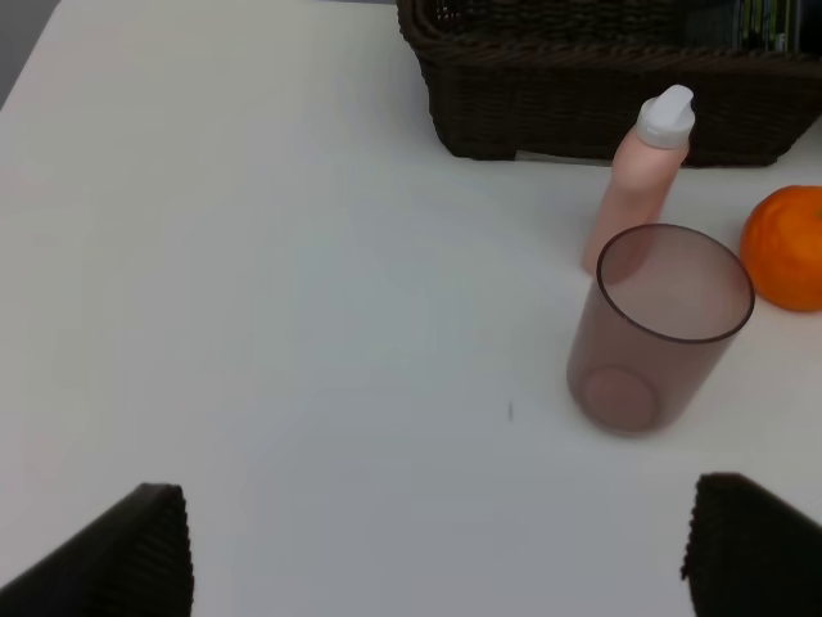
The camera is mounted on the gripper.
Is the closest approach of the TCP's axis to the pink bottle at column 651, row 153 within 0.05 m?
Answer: nope
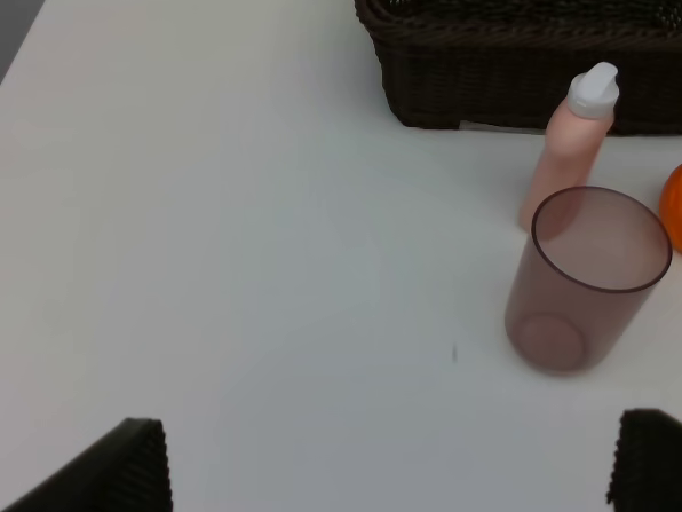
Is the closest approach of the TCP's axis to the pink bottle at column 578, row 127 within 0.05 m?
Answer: nope
